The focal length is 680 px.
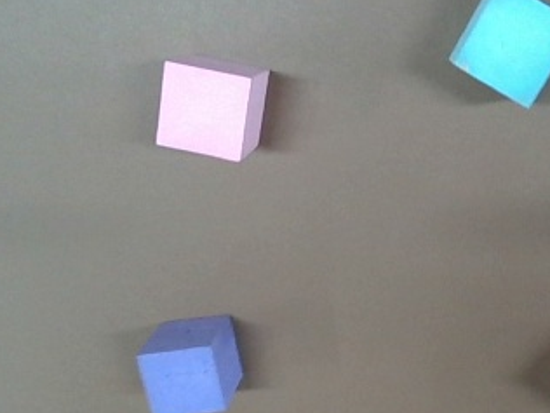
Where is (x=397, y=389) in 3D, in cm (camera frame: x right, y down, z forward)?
(10.7, 15.9, 57.2)

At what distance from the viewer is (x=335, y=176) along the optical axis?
1.752 feet

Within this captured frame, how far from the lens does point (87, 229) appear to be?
586mm

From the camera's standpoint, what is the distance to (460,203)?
52.0 centimetres

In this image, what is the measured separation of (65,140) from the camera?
568 mm

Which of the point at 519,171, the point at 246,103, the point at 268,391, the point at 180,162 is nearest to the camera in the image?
the point at 246,103

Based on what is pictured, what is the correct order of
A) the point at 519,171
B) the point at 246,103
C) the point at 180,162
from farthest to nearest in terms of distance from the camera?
the point at 180,162, the point at 519,171, the point at 246,103

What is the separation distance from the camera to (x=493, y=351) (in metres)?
0.55

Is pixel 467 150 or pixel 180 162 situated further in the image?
pixel 180 162

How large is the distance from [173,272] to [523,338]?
29.9cm

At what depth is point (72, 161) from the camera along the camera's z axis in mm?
572

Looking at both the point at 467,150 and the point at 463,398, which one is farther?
the point at 463,398

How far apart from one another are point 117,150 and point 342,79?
7.42 inches

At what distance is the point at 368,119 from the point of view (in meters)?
0.52

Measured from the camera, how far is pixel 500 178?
1.670ft

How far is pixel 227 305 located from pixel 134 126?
0.16m

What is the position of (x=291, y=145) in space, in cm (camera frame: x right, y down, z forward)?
(1.4, -4.7, 53.4)

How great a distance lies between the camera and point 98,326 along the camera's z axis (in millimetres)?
609

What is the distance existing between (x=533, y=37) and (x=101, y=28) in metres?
0.32

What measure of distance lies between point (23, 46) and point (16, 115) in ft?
0.18

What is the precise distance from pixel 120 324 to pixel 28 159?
0.513ft

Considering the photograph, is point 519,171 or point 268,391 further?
point 268,391

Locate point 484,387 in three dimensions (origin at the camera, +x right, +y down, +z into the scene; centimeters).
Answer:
(18.0, 15.6, 55.7)
